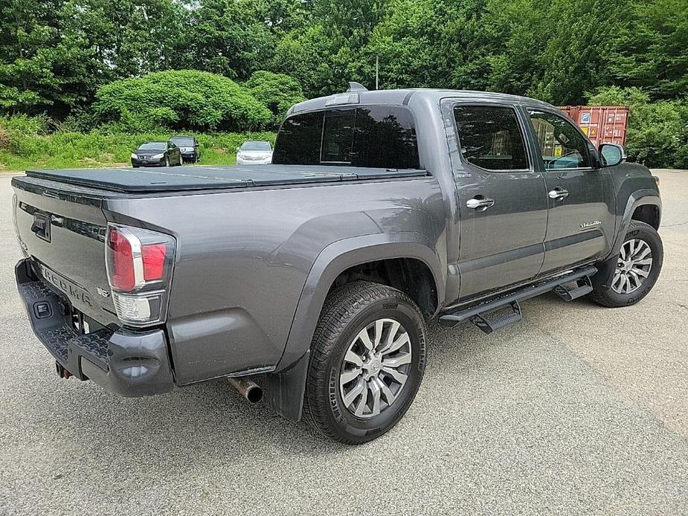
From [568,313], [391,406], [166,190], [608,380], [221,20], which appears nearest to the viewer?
[166,190]

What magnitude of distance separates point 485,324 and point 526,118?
156 centimetres

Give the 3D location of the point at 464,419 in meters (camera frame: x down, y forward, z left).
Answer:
(0.93, 2.99, -0.69)

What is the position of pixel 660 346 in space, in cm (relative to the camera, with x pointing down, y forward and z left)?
(69, 402, -245)

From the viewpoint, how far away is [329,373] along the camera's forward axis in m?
2.54

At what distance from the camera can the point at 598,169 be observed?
168 inches

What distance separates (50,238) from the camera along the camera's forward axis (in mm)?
2574

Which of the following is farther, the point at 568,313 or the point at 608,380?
the point at 568,313

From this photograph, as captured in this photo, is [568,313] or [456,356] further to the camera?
[568,313]

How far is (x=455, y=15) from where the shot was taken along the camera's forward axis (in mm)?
38844

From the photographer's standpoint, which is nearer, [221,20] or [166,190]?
[166,190]

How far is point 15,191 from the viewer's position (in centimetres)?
300

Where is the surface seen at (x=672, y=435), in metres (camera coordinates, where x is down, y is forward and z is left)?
(0.97, 2.83, -1.79)

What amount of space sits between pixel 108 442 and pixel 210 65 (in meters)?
42.2

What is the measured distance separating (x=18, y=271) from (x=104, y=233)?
1.50 meters

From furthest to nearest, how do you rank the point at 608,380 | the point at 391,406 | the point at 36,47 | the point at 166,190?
the point at 36,47 → the point at 608,380 → the point at 391,406 → the point at 166,190

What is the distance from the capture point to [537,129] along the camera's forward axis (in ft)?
12.7

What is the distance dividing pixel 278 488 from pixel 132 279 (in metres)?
1.19

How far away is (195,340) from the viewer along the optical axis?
214 cm

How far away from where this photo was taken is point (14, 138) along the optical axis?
24.6 m

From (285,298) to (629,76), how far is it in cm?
2961

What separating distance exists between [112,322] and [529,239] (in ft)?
9.01

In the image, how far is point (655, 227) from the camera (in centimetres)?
528
